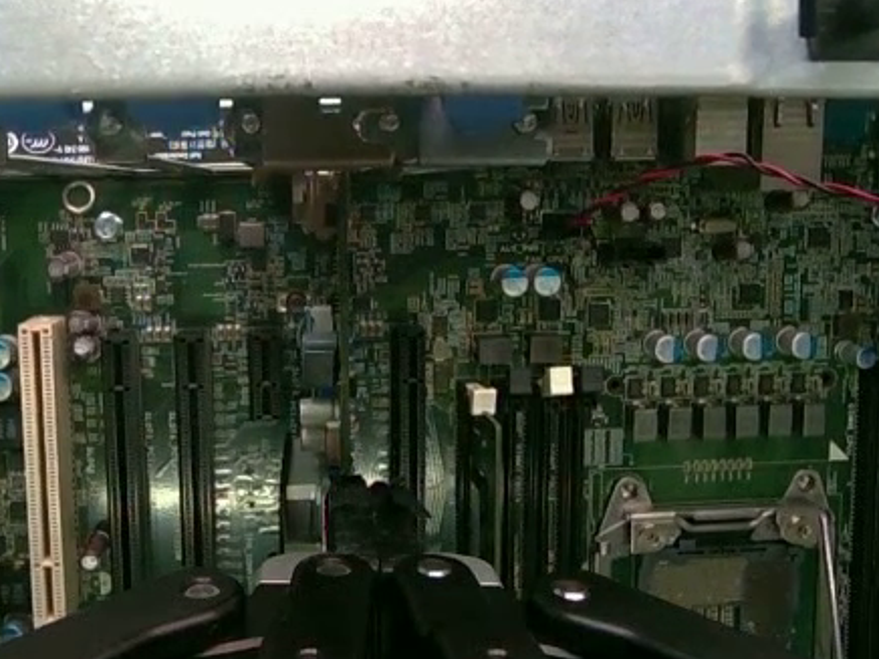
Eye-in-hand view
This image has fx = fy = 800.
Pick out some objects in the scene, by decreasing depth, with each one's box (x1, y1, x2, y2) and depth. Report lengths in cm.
1. black memory slot: [548, 401, 587, 572], 23.4 cm
2. black memory slot: [522, 397, 552, 595], 23.3 cm
3. black memory slot: [103, 331, 151, 590], 23.0 cm
4. black memory slot: [389, 322, 425, 502], 23.0 cm
5. black memory slot: [173, 331, 214, 566], 22.9 cm
6. black memory slot: [248, 324, 284, 419], 22.9 cm
7. white PCI slot: [18, 316, 79, 627], 21.5 cm

